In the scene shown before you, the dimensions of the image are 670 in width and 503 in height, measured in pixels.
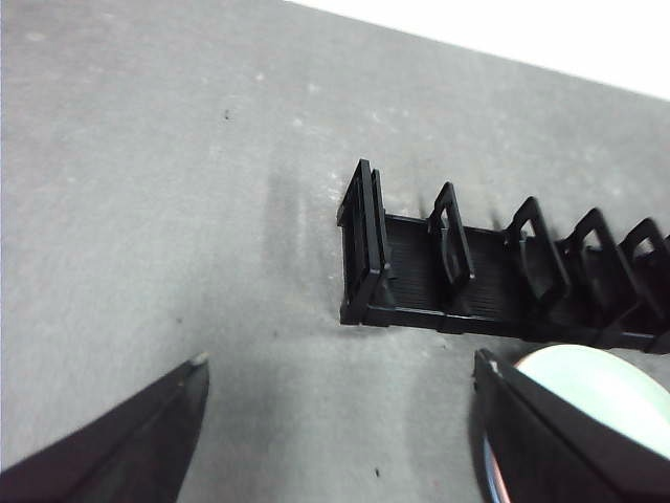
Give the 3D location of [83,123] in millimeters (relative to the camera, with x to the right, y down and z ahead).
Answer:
(-246, -122, 453)

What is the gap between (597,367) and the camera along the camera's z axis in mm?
399

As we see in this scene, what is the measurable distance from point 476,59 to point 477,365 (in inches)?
28.33

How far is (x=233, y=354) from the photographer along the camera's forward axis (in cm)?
35.5

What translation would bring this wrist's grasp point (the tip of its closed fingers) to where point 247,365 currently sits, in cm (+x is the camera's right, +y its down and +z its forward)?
(-7.2, 5.5, 23.0)

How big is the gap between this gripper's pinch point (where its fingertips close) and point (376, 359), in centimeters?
26.9

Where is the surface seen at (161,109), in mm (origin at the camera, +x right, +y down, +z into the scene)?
(-186, -146, 491)

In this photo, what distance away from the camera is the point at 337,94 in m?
0.588

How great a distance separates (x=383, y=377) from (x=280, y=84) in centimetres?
37.3

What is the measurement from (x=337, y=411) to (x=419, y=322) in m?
0.106

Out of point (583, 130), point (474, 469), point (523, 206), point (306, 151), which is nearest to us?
point (474, 469)

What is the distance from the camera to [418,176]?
536mm

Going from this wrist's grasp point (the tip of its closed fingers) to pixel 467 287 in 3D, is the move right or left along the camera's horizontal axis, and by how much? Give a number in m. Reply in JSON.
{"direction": "right", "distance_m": 0.097}

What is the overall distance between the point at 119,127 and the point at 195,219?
13.1 cm

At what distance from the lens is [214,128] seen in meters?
0.495

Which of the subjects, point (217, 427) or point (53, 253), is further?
point (53, 253)

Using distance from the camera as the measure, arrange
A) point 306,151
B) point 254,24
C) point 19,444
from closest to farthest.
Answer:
point 19,444, point 306,151, point 254,24

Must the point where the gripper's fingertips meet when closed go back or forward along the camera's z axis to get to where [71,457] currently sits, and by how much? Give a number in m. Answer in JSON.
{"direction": "back", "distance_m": 0.046}

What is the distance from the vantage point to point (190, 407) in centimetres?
10.9

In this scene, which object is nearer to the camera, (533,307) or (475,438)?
(475,438)

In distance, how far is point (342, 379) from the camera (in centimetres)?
36.7

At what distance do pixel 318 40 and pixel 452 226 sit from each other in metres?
0.388

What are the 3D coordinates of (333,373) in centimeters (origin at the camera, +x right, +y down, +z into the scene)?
(-0.7, 9.4, 36.8)

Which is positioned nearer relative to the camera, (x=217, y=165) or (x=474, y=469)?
(x=474, y=469)

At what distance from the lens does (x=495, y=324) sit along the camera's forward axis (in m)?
0.417

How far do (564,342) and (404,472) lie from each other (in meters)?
0.205

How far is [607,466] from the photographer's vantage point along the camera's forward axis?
7.2cm
